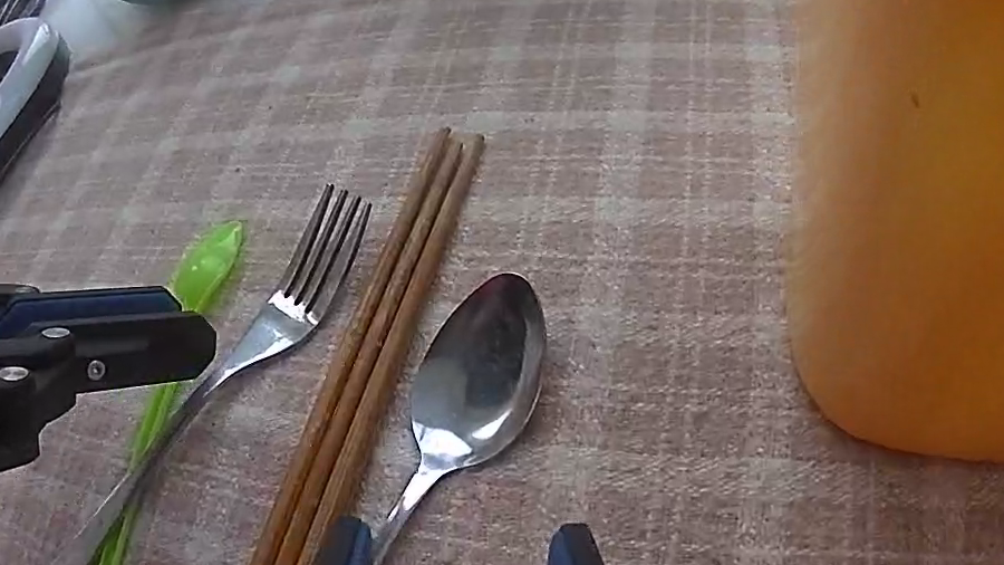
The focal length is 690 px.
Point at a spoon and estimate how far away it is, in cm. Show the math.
Pixel: (478, 379)
Edges: (411, 405), (502, 450)
Size in pixels = sqrt((502 - 411)^2 + (450 - 405)^2) = 102 px
Real size ≈ 2.7 cm
Distance from the camera = focal length * real size / size in pixels = 690 * 2.7 / 102 = 18.3 cm
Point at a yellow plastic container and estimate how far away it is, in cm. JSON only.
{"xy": [955, 313], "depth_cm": 8.7}
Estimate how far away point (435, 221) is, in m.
0.209
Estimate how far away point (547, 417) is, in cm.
17.3
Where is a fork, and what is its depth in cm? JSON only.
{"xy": [322, 258], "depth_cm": 21.8}
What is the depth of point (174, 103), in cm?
29.4
